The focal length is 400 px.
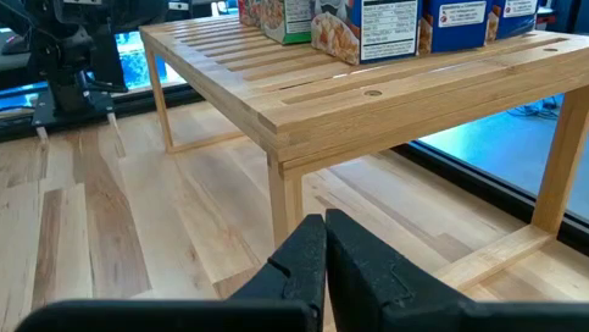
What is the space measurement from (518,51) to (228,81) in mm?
181

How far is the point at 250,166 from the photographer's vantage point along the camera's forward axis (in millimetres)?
498

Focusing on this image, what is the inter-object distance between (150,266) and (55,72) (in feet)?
1.42

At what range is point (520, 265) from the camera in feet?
1.06

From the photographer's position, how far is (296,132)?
170 millimetres

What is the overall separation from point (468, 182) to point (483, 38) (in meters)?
0.21

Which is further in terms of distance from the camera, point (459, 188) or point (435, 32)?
point (459, 188)

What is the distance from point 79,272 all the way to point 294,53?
0.26 meters

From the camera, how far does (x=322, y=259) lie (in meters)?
0.07

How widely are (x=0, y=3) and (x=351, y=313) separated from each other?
75.3 cm

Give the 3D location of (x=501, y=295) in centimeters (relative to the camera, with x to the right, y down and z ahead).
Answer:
(15.4, 9.6, 29.6)

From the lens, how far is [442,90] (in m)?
0.20

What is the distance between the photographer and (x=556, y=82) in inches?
9.56

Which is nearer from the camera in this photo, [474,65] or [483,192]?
[474,65]

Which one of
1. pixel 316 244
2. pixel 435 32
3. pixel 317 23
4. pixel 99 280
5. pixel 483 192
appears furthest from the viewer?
pixel 483 192

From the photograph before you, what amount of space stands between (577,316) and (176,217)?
40.0 centimetres

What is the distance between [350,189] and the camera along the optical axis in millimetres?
437

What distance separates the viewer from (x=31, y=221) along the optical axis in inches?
16.23

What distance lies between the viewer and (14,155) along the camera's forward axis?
568 millimetres

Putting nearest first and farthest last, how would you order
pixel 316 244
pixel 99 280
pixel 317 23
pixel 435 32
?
pixel 316 244 < pixel 435 32 < pixel 317 23 < pixel 99 280

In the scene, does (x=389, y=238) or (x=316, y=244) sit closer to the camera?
(x=316, y=244)

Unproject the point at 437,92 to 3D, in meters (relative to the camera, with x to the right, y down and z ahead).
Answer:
(0.072, -0.037, 0.199)

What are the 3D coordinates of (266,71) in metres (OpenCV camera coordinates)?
(-0.018, -0.059, 0.245)
